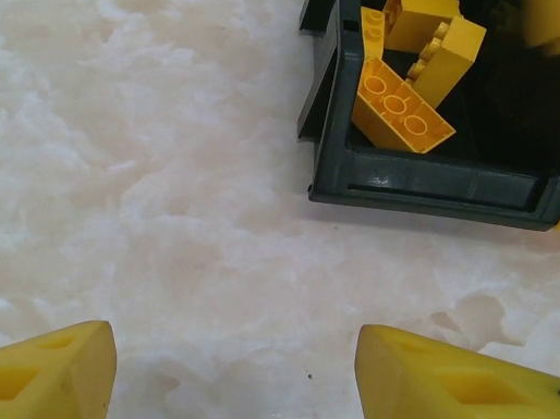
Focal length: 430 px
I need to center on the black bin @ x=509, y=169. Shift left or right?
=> right
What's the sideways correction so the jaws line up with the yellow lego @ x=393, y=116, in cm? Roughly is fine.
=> 9 to the right
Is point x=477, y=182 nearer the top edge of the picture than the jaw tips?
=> yes
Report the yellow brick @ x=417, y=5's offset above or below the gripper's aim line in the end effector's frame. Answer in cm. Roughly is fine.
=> 6 up
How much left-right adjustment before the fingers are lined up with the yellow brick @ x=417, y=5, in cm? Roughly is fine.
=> 11 to the right
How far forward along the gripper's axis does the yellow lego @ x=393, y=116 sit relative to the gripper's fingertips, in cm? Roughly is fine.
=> 16
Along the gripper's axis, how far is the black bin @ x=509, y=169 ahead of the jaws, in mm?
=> 113
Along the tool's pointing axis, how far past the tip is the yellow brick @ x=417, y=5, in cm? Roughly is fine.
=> 22
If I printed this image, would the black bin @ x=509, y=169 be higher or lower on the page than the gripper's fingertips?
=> higher
